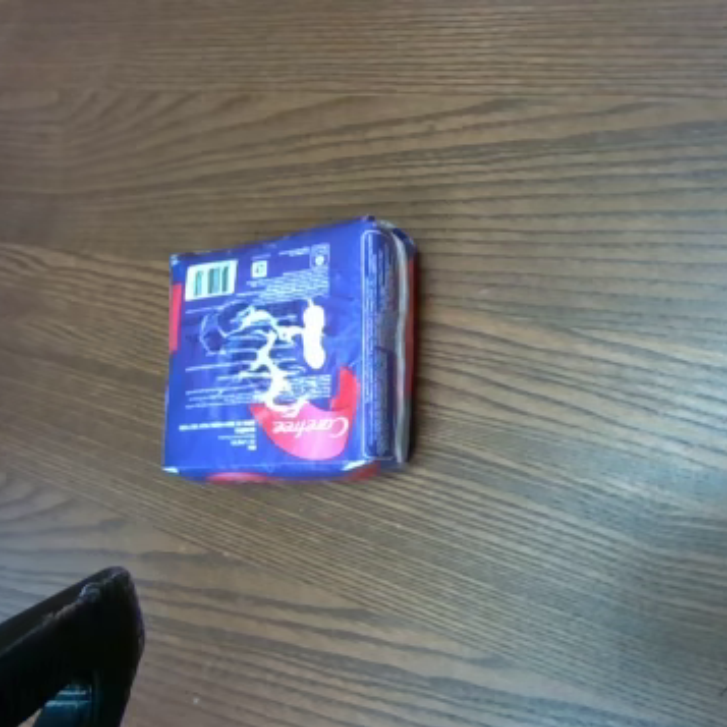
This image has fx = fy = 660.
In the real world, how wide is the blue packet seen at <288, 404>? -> The true width of the blue packet seen at <288, 404> is 12.8 centimeters.
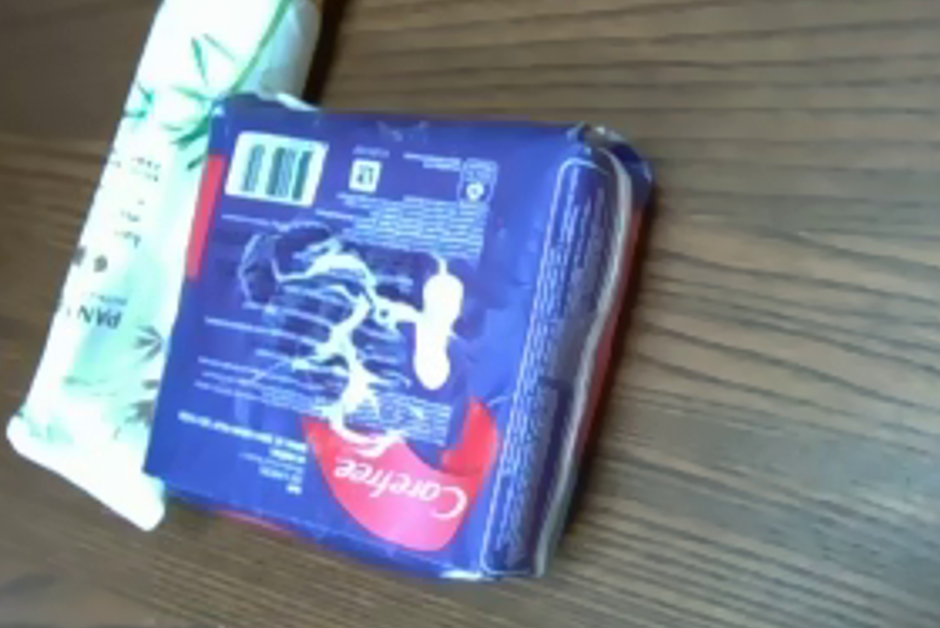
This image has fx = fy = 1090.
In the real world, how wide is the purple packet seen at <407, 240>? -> The true width of the purple packet seen at <407, 240> is 12.6 centimeters.
